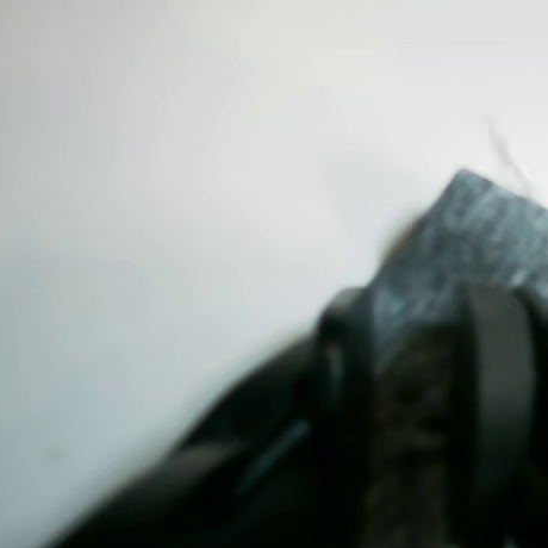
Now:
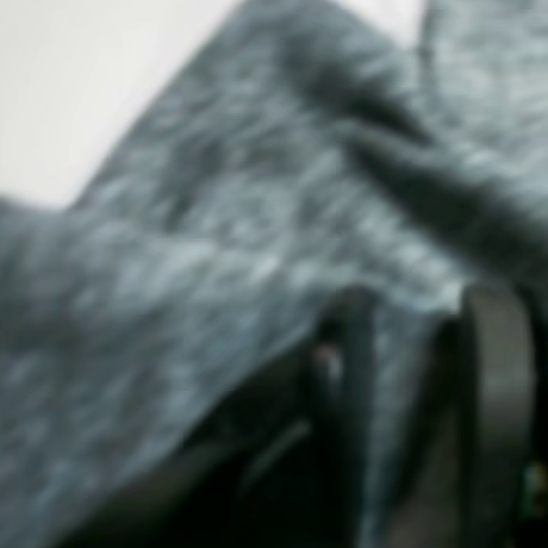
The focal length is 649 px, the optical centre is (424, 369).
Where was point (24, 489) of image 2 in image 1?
out of view
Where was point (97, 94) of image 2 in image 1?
out of view
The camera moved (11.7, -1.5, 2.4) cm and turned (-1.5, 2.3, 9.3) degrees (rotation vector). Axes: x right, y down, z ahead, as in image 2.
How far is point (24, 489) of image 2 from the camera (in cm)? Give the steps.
Match in image 1: out of view, so can't triangulate
Depth ≈ 10.9 cm
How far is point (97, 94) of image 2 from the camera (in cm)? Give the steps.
Match in image 1: out of view, so can't triangulate
Depth ≈ 13.6 cm
